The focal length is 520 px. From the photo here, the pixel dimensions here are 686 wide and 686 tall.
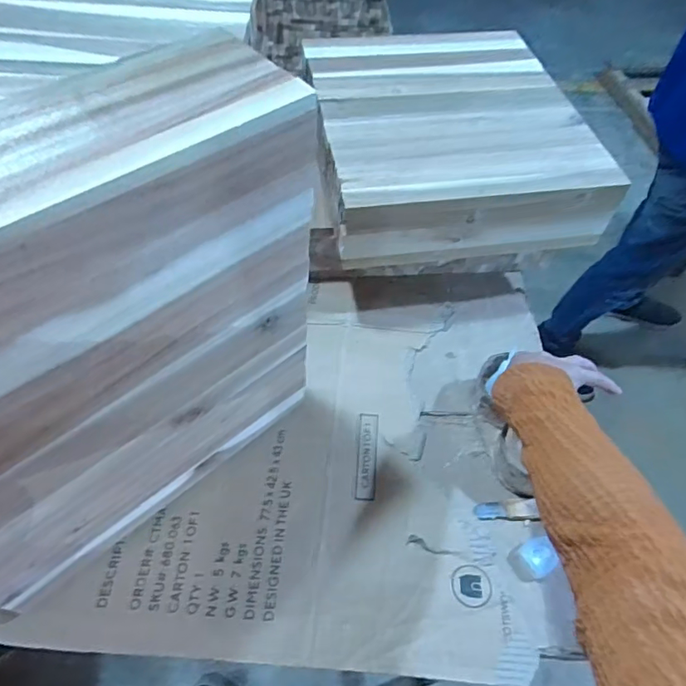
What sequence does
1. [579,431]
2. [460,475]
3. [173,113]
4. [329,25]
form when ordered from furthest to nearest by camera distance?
[329,25] → [460,475] → [579,431] → [173,113]

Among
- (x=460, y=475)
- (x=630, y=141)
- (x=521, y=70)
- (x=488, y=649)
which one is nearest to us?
(x=488, y=649)

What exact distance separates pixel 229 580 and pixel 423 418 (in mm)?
287

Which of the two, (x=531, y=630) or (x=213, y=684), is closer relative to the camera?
(x=531, y=630)

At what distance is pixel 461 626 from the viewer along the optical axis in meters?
0.504

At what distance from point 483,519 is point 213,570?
11.51 inches

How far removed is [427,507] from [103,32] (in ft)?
2.191

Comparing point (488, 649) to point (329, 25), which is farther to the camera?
point (329, 25)

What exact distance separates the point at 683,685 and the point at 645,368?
5.388 feet

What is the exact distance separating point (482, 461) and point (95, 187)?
507 millimetres

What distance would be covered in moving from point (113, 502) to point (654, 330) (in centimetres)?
173.0

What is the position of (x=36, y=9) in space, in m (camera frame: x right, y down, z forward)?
(-0.361, -0.393, 0.612)

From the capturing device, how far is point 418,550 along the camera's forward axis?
0.542m

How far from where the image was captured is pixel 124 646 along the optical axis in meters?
0.496

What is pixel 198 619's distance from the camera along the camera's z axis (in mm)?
508

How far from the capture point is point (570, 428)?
1.388ft

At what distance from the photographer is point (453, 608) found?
513 mm

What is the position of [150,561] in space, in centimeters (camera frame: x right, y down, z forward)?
(-19.9, 22.6, 53.8)

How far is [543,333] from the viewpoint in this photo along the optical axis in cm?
158.1

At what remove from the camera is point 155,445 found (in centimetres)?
46.3

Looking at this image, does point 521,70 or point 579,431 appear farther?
point 521,70

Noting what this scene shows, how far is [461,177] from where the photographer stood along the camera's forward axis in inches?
24.29

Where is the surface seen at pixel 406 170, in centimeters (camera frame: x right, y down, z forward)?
(7.6, -20.6, 61.9)
